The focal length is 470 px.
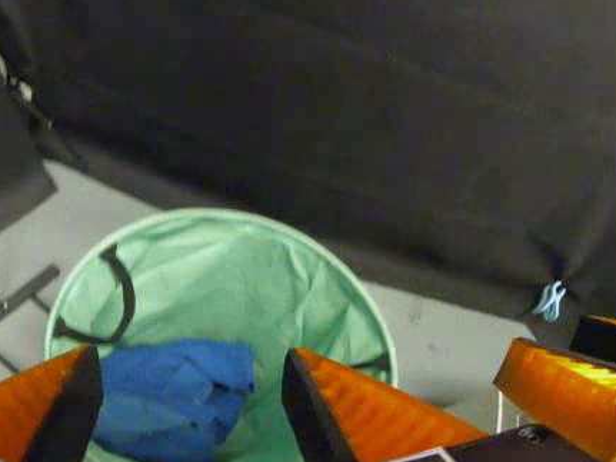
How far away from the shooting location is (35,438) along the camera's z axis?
9.3 cm

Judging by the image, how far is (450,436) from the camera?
11.3 cm

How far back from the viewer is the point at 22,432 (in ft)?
0.308

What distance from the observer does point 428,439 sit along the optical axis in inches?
4.41

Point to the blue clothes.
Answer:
(175, 399)

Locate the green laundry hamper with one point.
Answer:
[225,271]
